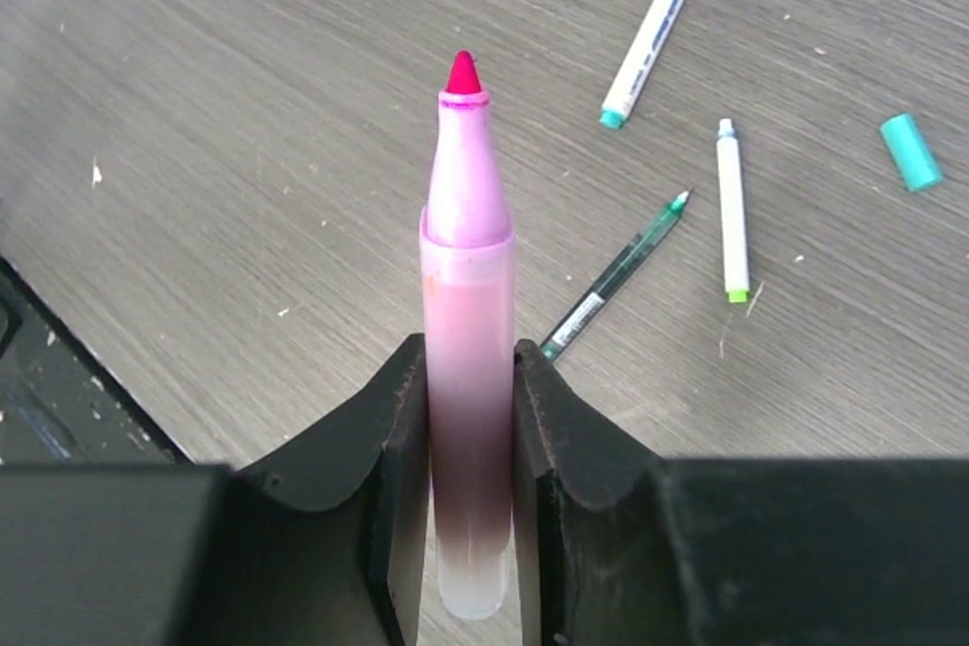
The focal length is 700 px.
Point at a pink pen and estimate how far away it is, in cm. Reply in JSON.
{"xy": [463, 220], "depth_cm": 9.9}
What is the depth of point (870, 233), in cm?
28.8
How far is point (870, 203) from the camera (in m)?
0.289
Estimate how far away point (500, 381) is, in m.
0.113
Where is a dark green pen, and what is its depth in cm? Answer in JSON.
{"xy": [653, 235], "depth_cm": 31.9}
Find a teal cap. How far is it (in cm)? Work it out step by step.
Pixel: (908, 148)
Edge pixels: (895, 118), (927, 187)
Apparent size = sqrt((927 - 895)^2 + (187 - 118)^2) = 76 px
Real size: about 3.0 cm
Depth = focal length * real size / apparent size = 700 * 3.0 / 76 = 27.6 cm
